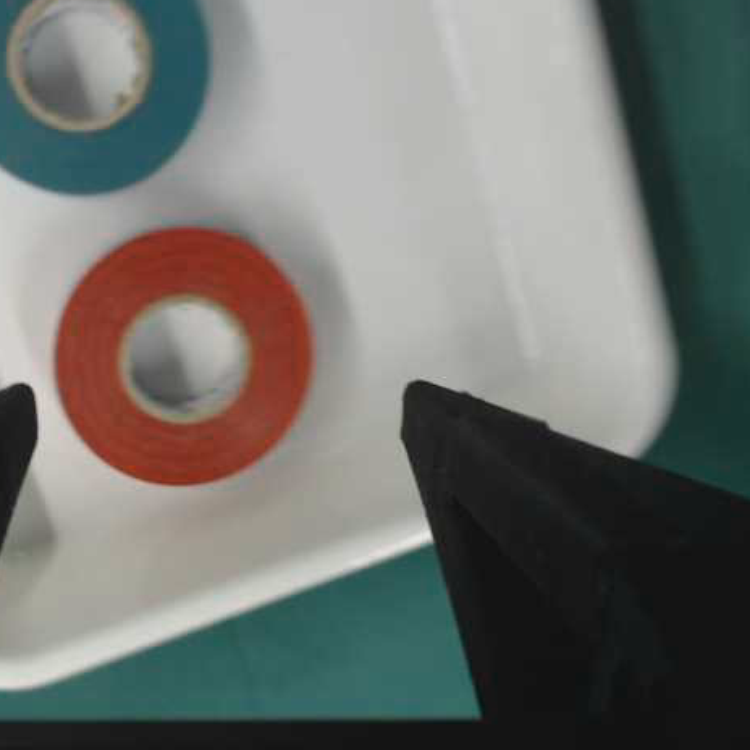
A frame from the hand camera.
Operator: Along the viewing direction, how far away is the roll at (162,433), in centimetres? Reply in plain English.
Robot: The camera sees the roll at (162,433) at a depth of 30.0 centimetres.
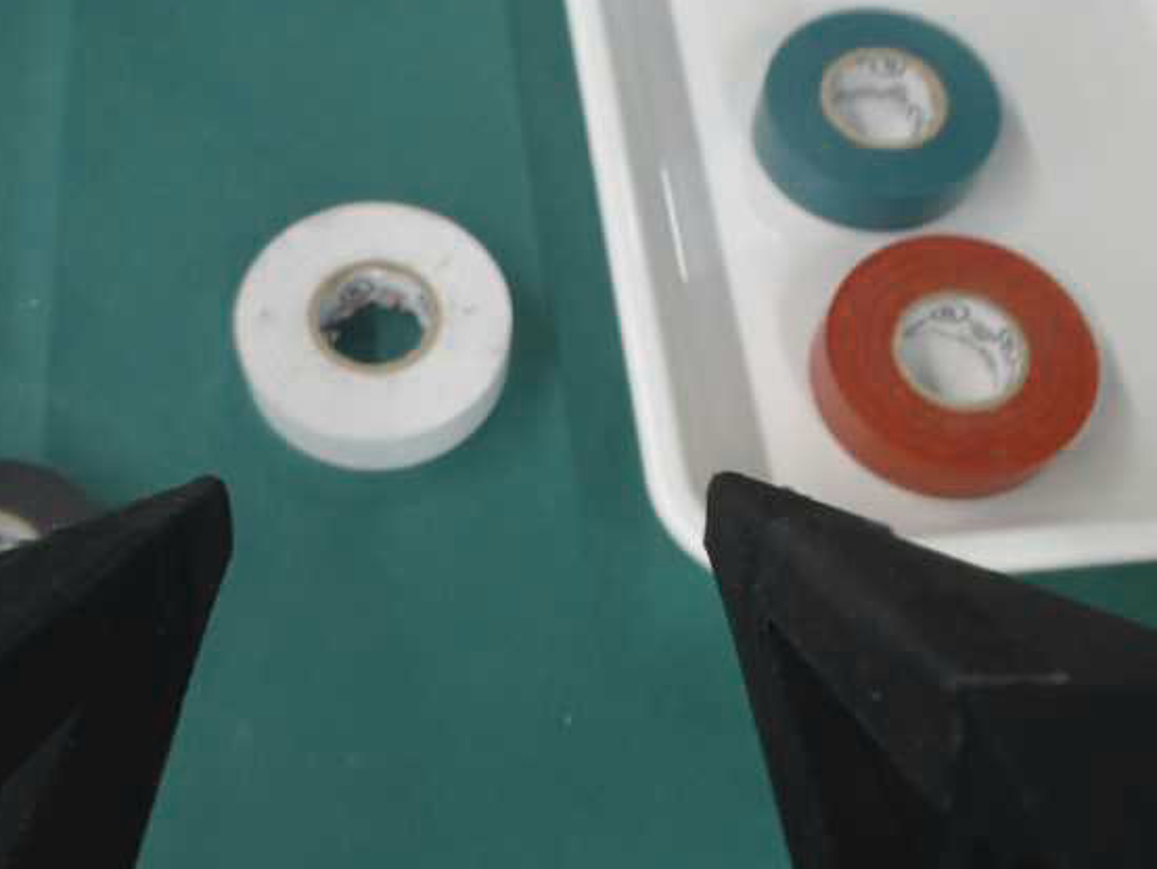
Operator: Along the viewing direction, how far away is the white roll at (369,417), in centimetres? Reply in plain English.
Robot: The camera sees the white roll at (369,417) at a depth of 35.9 centimetres.
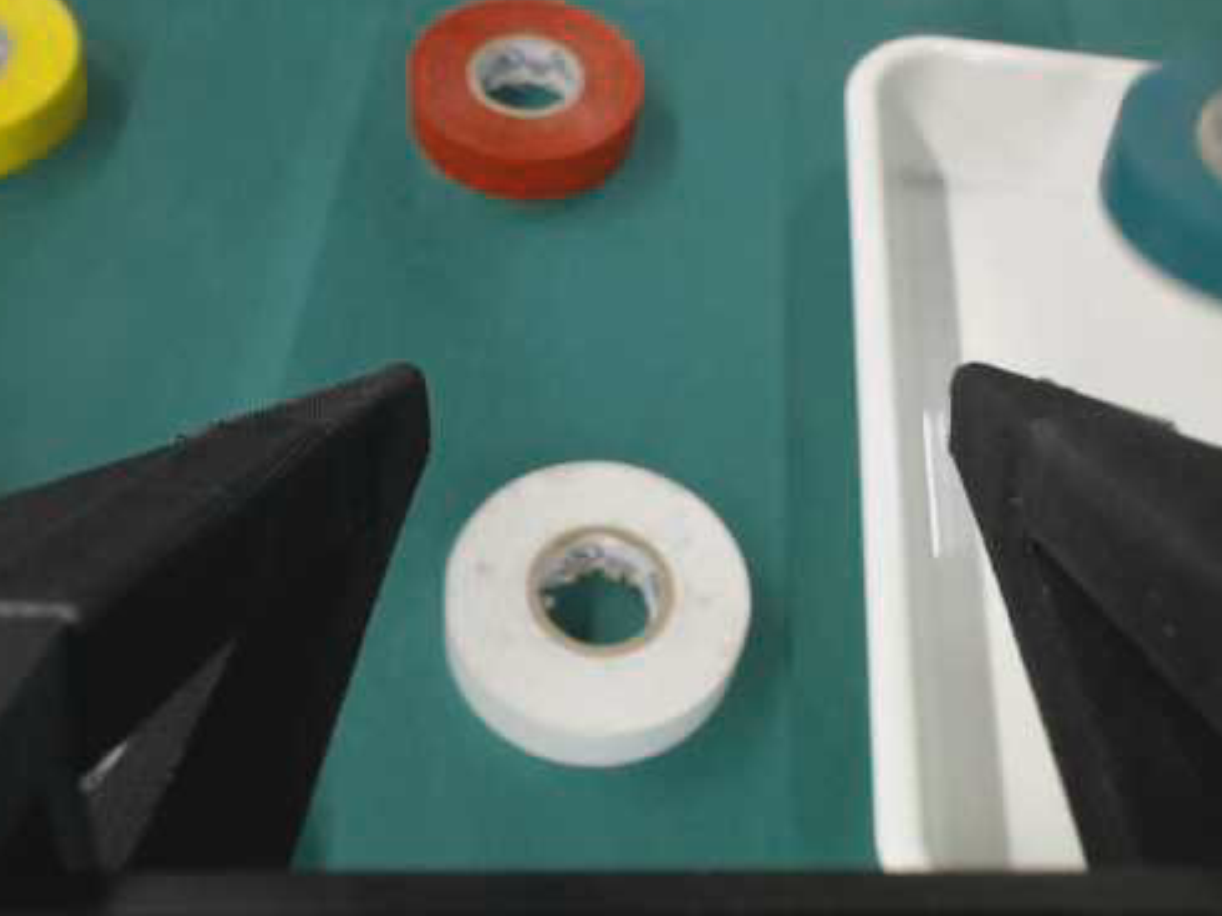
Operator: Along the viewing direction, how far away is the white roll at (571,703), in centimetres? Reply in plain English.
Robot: The camera sees the white roll at (571,703) at a depth of 38.6 centimetres.
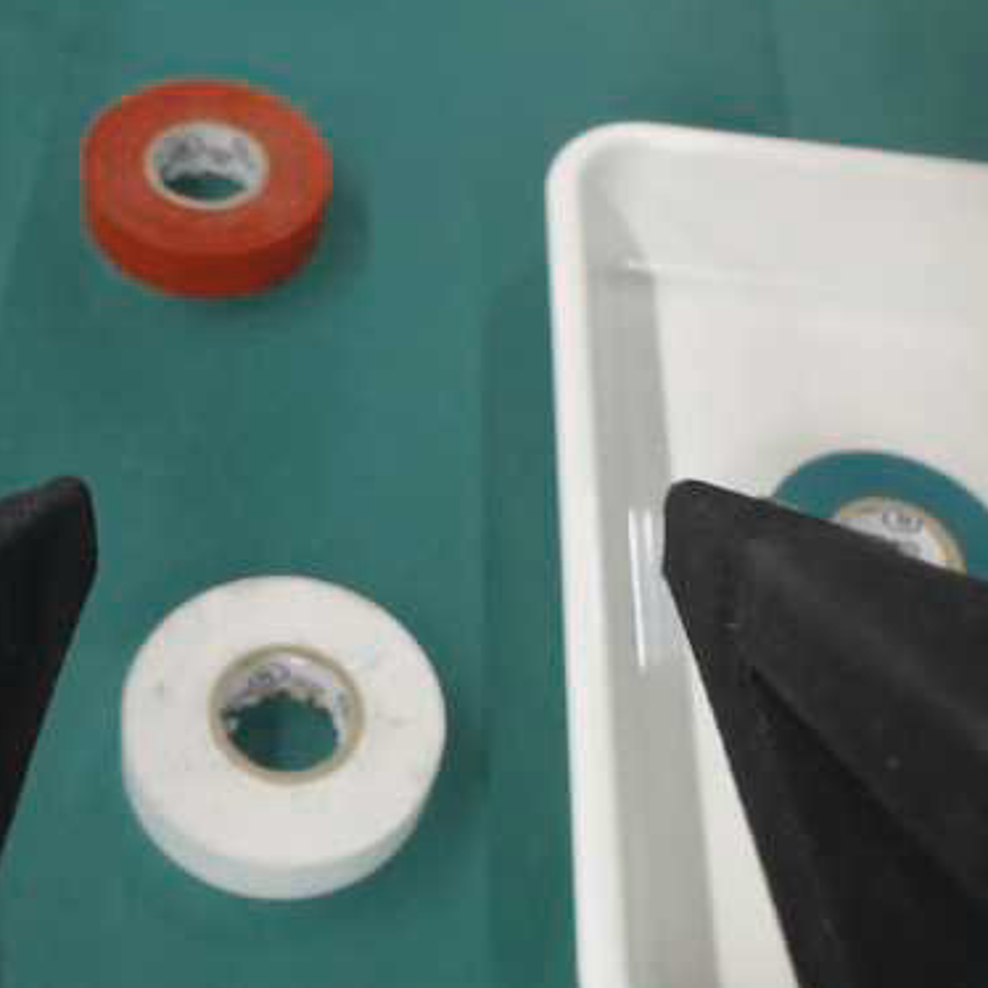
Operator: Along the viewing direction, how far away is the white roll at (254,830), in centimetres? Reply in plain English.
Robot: The camera sees the white roll at (254,830) at a depth of 38.7 centimetres.
